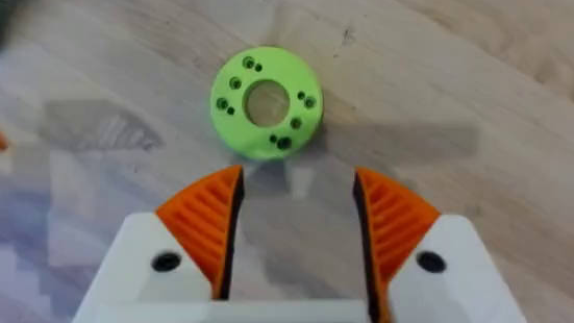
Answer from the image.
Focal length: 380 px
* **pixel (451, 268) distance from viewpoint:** 0.112 m
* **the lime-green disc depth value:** 0.315 m
